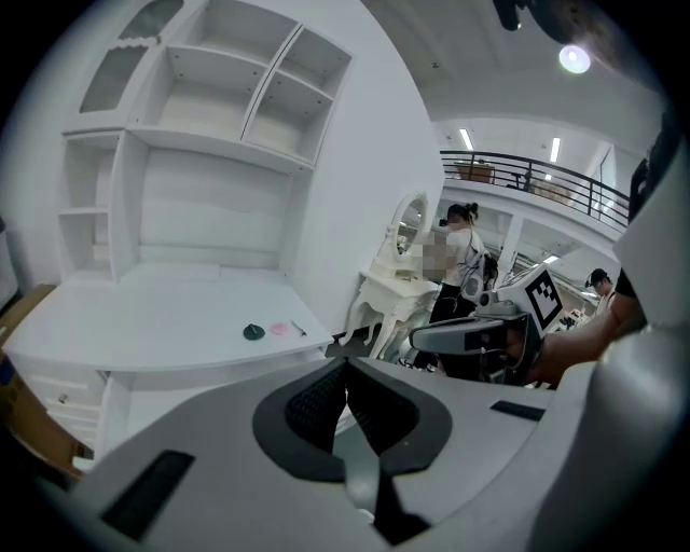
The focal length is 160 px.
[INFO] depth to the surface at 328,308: 1.293 m
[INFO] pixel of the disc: 253,332
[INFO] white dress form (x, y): not in frame
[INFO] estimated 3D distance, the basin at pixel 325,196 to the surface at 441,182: no basin in this image
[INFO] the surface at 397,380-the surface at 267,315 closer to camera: the surface at 397,380
